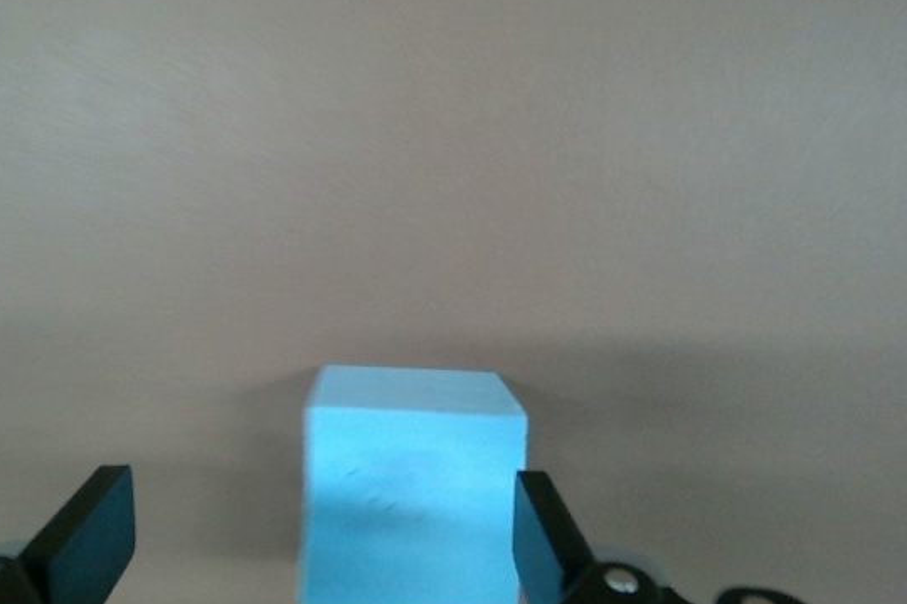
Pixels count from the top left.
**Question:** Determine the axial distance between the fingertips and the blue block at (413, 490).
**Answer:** 0.005 metres along the approach axis.

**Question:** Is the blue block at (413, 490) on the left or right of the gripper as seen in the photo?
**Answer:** Going by the photo, right.

